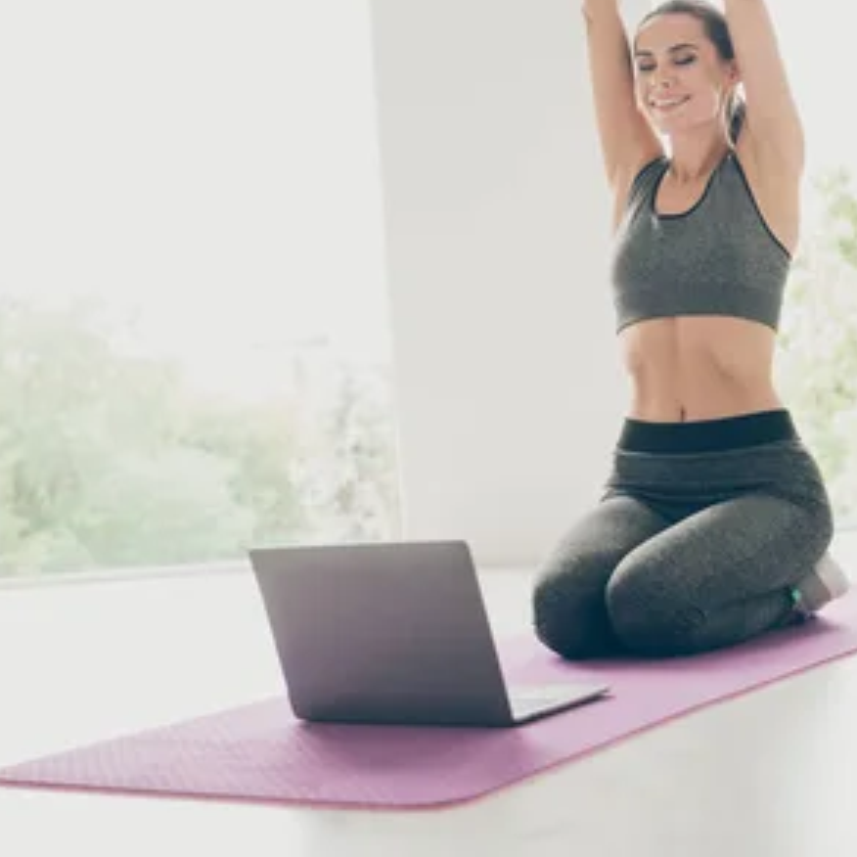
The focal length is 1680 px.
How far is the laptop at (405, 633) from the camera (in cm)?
184.5
